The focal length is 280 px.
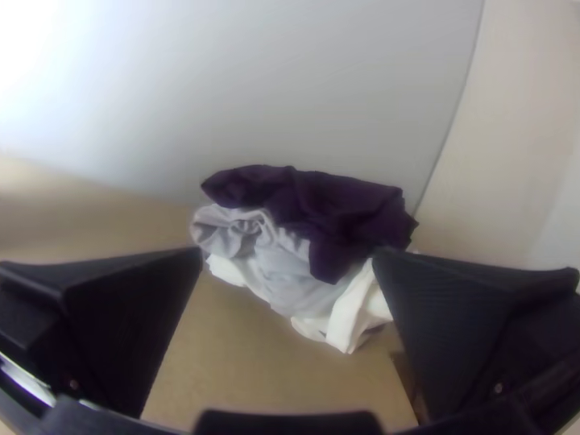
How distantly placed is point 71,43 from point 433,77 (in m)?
1.002

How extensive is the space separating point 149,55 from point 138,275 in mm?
661

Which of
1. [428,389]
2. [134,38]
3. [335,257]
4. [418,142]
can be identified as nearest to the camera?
[428,389]

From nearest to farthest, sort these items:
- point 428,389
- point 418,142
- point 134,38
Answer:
1. point 428,389
2. point 134,38
3. point 418,142

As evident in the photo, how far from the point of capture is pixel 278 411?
0.265 m

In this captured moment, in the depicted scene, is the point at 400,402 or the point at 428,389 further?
the point at 400,402

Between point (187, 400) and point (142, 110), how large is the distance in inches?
24.54

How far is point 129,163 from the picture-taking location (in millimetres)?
638

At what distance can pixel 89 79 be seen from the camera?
1.655ft

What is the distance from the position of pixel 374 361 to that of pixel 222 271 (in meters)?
0.263

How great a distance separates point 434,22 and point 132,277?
2.738 feet

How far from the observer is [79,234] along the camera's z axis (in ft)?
1.269

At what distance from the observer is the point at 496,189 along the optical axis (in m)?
0.566

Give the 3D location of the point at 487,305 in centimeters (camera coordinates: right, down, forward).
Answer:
(4.4, 2.2, 4.9)

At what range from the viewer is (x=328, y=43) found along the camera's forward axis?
552mm

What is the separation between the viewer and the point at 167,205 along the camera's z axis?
567 mm

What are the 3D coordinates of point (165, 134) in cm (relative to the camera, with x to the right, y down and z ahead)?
(-31.0, -19.8, 61.6)

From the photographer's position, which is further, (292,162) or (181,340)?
(292,162)

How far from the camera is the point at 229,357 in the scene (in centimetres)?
31.5

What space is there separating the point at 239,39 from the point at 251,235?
45.3cm

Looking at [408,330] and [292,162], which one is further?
[292,162]

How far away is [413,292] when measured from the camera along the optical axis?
0.081 meters

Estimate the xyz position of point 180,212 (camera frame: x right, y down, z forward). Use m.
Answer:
(-0.233, -0.007, 0.562)
